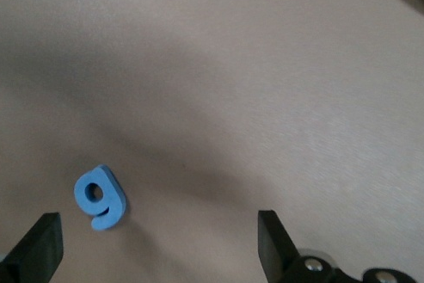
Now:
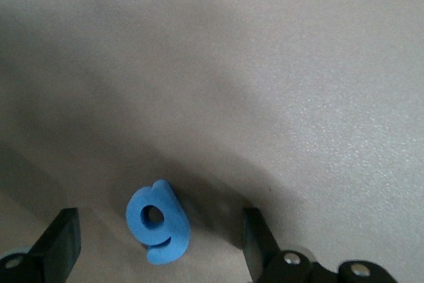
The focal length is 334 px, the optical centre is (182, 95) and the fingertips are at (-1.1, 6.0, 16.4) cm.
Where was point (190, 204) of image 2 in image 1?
[126, 180]
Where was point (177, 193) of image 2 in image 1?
[114, 173]
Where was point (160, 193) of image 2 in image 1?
[99, 173]
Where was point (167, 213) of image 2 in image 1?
[105, 188]
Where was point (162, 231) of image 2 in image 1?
[102, 202]
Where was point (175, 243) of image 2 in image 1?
[113, 211]
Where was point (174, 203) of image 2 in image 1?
[110, 180]
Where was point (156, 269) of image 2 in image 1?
[99, 233]
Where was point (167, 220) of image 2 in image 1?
[105, 194]
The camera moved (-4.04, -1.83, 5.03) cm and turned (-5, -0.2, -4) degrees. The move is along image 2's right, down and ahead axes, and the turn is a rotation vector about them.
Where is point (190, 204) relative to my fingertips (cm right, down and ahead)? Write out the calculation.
Same point in image 1: (126, 180)
Lens distortion: small
Corrected for the turn = (126, 180) rotated by (5, 0.2, 4) degrees = (123, 146)
Disparity in x = 123 − 190 = -67 px
Pixels from centre = 123 − 182 = -59 px
Depth = (focal length × move right − pixels from centre × move ahead) / disparity = (334 × (-4.04) − (-59) × 5.03) / (-67) = (-1349.36 − (-296.77)) / (-67) = -1052.59 / (-67) = 15.7 cm
Right of the camera = (x − centre x) × depth / focal length = (190 − 182) × 15.7 / 334 = 0.4 cm
Down from the camera = (y − centre y) × depth / focal length = (204 − 95) × 15.7 / 334 = 5.1 cm
From the fingertips = (right, down, depth) − fingertips = (0.4, 5.1, 15.7) − (-1.1, 6.0, 16.4) = (1.5, -0.9, -0.7) cm
Would the fingertips close on that exact spot? yes
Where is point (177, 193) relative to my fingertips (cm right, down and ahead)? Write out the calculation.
Same point in image 1: (114, 173)
Lens distortion: small
Corrected for the turn = (114, 173) rotated by (5, 0.2, 4) degrees = (112, 138)
Disparity in x = 112 − 177 = -65 px
Pixels from centre = 112 − 182 = -70 px
Depth = (focal length × move right − pixels from centre × move ahead) / disparity = (334 × (-4.04) − (-70) × 5.03) / (-65) = (-1349.36 − (-352.1)) / (-65) = -997.26 / (-65) = 15.3 cm
Right of the camera = (x − centre x) × depth / focal length = (177 − 182) × 15.3 / 334 = -0.2 cm
Down from the camera = (y − centre y) × depth / focal length = (193 − 95) × 15.3 / 334 = 4.5 cm
From the fingertips = (right, down, depth) − fingertips = (-0.2, 4.5, 15.3) − (-1.1, 6.0, 16.4) = (0.9, -1.5, -1.1) cm
Would the fingertips close on that exact spot? maybe
